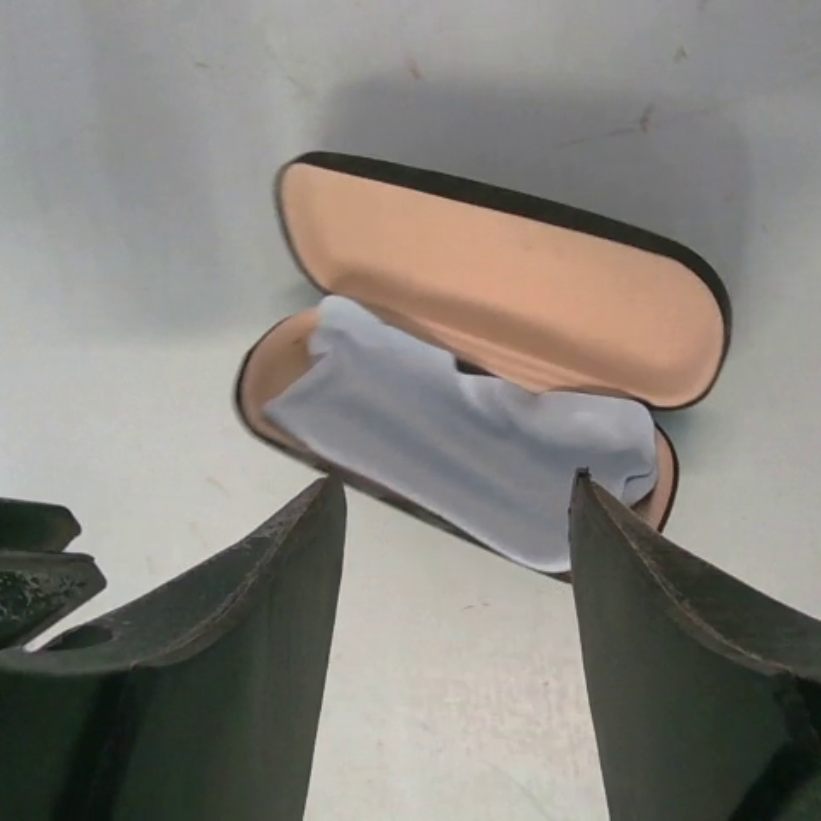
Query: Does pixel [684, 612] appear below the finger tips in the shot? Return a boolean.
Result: true
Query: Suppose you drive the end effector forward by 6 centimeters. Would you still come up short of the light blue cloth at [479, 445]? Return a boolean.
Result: true
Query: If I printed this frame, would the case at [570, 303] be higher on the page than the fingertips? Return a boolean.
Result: true
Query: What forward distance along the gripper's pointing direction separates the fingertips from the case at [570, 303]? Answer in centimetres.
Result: 9.5
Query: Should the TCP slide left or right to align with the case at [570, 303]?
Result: right
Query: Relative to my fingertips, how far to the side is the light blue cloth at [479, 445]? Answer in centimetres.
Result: right 0.8
